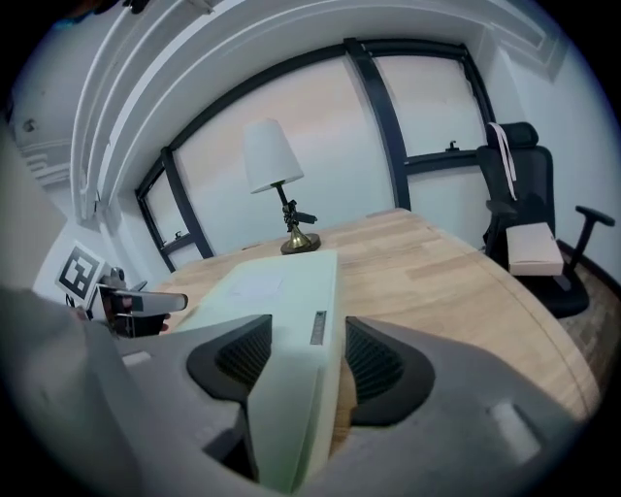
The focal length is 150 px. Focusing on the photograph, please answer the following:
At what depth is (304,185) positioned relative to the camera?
0.885m

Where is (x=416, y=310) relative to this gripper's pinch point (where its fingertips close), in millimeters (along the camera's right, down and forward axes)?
(142, 27, 46)

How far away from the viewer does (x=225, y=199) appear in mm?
1019

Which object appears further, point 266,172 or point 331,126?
point 331,126

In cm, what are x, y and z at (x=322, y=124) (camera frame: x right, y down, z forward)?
(7.8, -71.1, 71.1)

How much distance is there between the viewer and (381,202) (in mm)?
836

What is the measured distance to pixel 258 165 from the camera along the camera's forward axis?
30.8 centimetres

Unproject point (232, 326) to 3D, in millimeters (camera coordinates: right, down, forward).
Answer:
(-44, 46, 73)

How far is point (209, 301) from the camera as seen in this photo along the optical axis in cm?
21.7

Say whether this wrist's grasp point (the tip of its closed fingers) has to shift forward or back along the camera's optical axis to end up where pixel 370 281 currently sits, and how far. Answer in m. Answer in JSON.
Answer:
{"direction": "forward", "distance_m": 0.127}

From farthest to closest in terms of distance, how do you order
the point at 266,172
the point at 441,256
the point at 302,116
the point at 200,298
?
the point at 302,116, the point at 200,298, the point at 266,172, the point at 441,256

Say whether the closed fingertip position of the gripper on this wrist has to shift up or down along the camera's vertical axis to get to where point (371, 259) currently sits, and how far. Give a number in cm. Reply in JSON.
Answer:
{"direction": "up", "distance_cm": 2.7}

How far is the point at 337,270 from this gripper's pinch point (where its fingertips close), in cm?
11.9

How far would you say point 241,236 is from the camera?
113.0 centimetres

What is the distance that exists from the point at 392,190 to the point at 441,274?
0.782m

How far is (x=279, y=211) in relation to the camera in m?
0.984

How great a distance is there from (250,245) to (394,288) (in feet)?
2.202

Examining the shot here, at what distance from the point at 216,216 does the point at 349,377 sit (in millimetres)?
1330

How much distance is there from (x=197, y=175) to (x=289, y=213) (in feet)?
3.774

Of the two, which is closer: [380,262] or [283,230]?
[380,262]

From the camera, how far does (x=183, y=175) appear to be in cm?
99.3

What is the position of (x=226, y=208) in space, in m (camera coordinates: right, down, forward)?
(-0.650, -0.304, 1.051)

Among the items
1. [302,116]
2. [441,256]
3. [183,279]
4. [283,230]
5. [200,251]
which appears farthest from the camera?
[200,251]

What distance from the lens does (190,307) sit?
0.326 m

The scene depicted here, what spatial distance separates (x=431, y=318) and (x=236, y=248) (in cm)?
131.2

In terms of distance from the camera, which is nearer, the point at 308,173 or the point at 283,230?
the point at 308,173

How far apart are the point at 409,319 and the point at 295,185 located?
2.992 feet
